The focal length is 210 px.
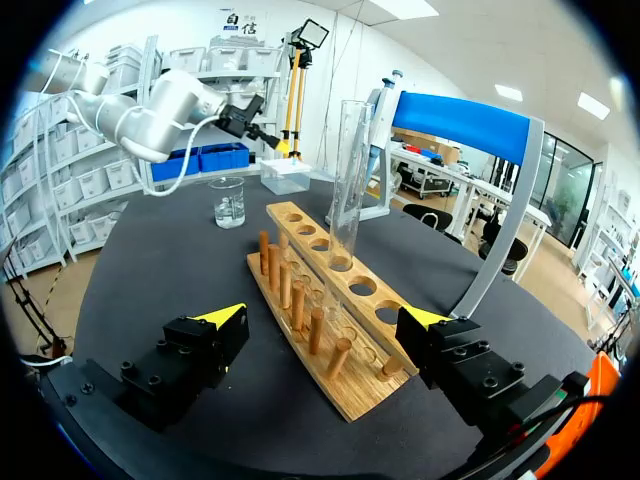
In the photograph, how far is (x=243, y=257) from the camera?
0.299 m

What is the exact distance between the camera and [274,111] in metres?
1.841

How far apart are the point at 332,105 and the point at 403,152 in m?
1.172

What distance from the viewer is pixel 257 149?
2.117 meters

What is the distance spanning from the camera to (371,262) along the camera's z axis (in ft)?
1.046

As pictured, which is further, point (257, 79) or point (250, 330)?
point (257, 79)

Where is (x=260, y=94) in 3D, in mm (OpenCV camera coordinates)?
(-503, -1095, 1348)

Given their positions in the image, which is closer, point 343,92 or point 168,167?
point 168,167

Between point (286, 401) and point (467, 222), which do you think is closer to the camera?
point (286, 401)

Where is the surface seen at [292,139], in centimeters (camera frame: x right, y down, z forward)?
(-32.6, -96.4, 200.3)

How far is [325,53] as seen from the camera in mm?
1884

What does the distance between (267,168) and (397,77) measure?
1.287 feet

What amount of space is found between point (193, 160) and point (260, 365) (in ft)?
5.453

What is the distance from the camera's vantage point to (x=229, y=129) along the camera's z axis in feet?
1.334

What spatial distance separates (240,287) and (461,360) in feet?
0.820

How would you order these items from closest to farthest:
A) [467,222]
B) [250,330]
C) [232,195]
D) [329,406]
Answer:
[329,406], [250,330], [232,195], [467,222]

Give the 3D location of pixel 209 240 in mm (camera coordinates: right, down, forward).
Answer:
(-198, 12, 327)

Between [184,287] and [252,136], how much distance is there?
1.200ft

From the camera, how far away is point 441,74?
9.940 feet

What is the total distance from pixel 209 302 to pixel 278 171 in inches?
14.32

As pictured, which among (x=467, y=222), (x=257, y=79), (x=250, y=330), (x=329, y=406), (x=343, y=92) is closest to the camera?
(x=329, y=406)

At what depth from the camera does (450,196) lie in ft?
11.766

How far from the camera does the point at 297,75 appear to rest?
5.906 ft
